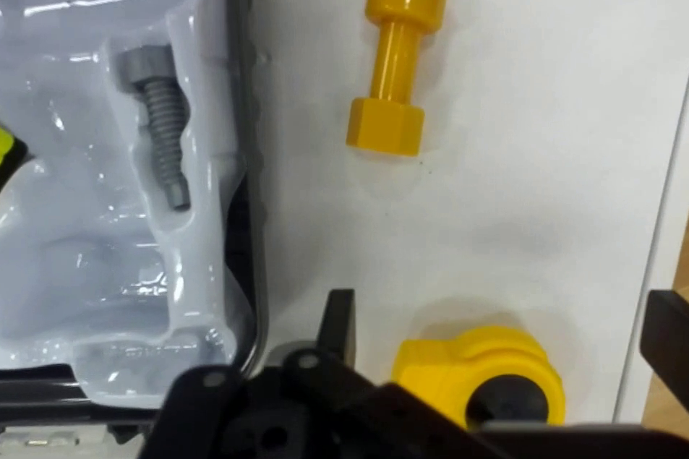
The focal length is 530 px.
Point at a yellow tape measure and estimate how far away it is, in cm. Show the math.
Location: (455, 374)
Opposite edges: (391, 380), (558, 373)
Apparent size = sqrt((558 - 391)^2 + (380 - 373)^2) = 167 px
True size ≈ 6.0 cm
Distance from the camera = focal length * true size / apparent size = 530 * 6.0 / 167 = 19.0 cm
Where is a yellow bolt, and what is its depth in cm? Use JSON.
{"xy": [395, 68], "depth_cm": 19.1}
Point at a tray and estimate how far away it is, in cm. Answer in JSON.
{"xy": [95, 191], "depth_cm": 20.9}
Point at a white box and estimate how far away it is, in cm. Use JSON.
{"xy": [533, 191], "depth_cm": 21.3}
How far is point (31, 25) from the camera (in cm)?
19.2
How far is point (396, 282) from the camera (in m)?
0.22
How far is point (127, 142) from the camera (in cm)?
17.3
